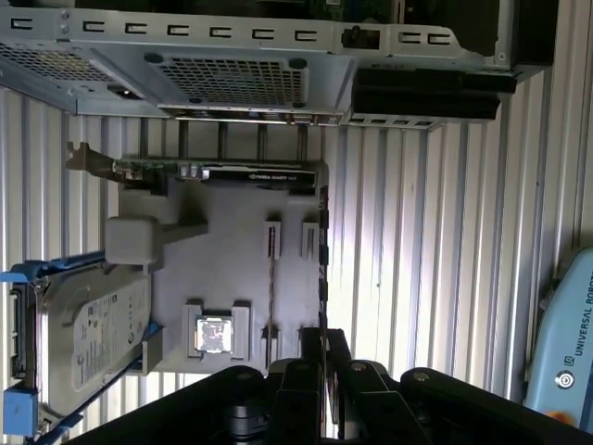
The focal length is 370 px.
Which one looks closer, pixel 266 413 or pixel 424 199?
pixel 266 413

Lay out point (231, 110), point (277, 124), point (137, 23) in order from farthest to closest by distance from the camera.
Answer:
point (277, 124) → point (231, 110) → point (137, 23)

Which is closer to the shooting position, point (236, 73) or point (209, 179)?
point (236, 73)

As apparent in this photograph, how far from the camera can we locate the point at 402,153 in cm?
35.9

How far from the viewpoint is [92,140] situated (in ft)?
1.18

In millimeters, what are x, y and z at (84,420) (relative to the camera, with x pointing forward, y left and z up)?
(379, 222, -203)

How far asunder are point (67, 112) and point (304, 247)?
10.26 inches

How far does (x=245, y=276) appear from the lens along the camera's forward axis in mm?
360

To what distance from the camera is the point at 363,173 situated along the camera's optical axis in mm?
360

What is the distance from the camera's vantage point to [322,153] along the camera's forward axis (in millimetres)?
358

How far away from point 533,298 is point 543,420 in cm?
34.1

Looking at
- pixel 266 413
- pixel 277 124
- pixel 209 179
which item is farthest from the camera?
pixel 277 124

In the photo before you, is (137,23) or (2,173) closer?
(137,23)

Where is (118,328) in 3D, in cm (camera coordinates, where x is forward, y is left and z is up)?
(29.7, 14.6, -8.4)

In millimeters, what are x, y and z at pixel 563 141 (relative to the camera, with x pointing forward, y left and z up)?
(360, -265, 84)

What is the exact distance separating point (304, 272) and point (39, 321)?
0.709 ft

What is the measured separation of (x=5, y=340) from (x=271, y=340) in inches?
11.01

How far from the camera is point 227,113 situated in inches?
12.83

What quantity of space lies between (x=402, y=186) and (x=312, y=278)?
0.414ft

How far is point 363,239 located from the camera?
36.4 centimetres

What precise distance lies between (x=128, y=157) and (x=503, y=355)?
1.414ft

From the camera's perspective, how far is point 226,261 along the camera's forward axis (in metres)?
0.36

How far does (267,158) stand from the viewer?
35.9 cm
